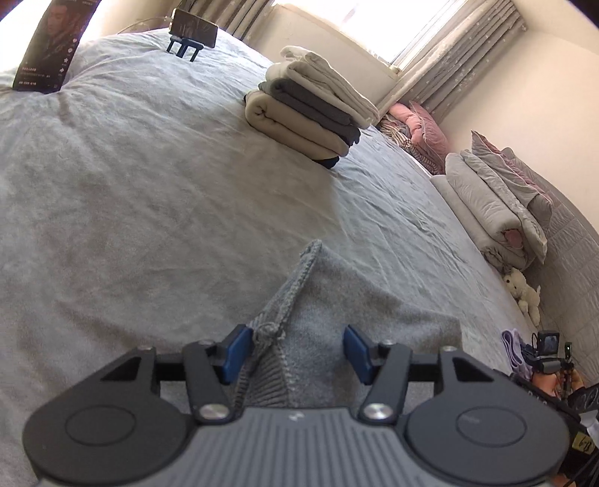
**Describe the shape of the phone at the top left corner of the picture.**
It is a flat, thin rectangle.

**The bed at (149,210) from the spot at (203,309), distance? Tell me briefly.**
Around 3.5 inches, point to point.

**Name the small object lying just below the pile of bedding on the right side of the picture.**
a white stuffed toy

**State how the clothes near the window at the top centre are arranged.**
They are folded and stacked in a pile.

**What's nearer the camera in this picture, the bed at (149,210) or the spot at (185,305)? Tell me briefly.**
It looks like the spot at (185,305) is nearer.

